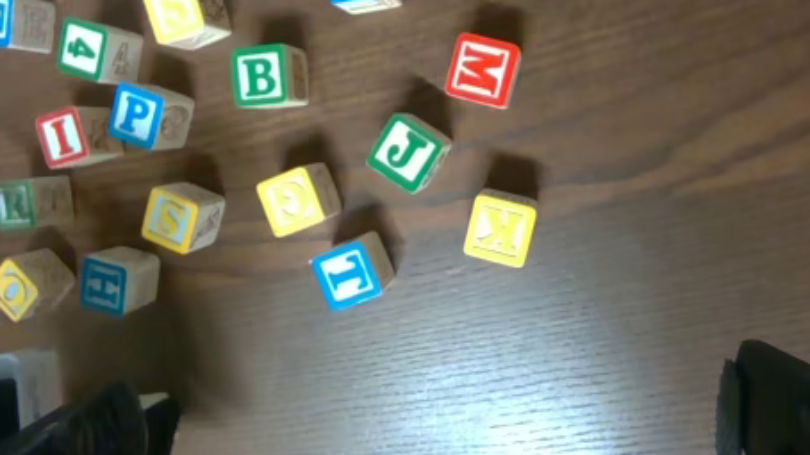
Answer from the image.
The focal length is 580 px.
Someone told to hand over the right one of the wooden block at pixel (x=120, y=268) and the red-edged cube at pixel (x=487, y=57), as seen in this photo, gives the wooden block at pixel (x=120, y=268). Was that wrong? Yes.
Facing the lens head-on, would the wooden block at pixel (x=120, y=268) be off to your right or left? Right.
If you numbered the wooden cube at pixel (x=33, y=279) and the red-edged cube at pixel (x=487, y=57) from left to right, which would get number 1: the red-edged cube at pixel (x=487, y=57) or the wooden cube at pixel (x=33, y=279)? The wooden cube.
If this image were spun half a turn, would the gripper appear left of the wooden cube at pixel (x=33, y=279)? Yes.
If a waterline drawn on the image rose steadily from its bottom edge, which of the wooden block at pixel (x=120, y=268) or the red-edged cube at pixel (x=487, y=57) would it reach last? The red-edged cube.
